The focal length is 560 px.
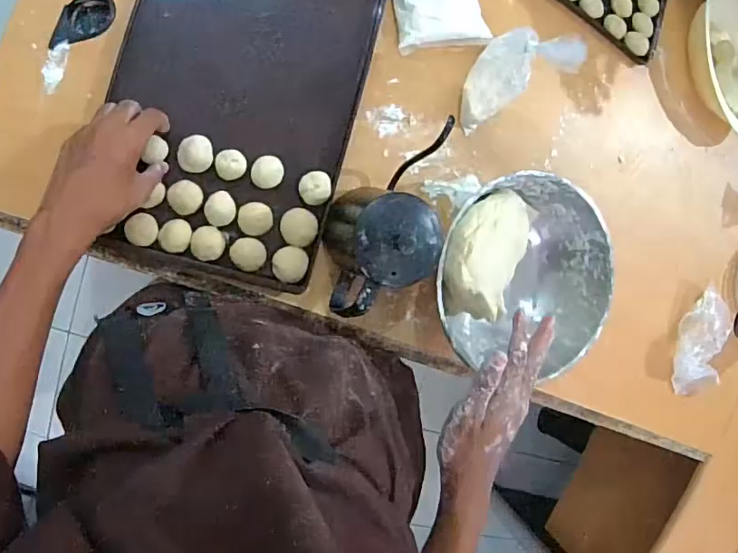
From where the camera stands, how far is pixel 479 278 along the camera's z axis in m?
0.53

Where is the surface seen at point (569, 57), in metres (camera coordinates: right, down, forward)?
(0.260, -0.274, 0.632)

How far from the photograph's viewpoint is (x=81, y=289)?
1176 millimetres

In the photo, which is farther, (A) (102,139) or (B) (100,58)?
(B) (100,58)

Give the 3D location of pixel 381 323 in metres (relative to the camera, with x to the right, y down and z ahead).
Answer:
(0.014, 0.051, 0.614)

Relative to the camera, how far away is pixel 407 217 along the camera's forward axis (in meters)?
0.48

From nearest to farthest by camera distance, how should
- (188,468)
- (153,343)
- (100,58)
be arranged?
(188,468)
(153,343)
(100,58)

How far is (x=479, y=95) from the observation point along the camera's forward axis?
55.0 cm

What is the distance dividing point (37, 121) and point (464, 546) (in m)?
0.57

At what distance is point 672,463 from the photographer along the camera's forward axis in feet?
4.04

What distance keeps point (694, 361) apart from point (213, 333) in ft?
2.25

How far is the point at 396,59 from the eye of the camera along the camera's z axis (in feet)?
1.86

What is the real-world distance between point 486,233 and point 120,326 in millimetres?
344

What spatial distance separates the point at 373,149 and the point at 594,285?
29.5 centimetres

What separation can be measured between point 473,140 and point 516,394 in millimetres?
285

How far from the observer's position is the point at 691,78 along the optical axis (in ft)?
2.29

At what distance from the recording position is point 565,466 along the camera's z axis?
1.40 meters

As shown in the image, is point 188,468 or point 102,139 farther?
point 102,139

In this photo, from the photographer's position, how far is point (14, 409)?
0.32 m

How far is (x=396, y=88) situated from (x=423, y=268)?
0.21m

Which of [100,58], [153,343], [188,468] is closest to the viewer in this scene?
[188,468]

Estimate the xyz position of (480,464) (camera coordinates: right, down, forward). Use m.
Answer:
(0.102, 0.160, 0.461)
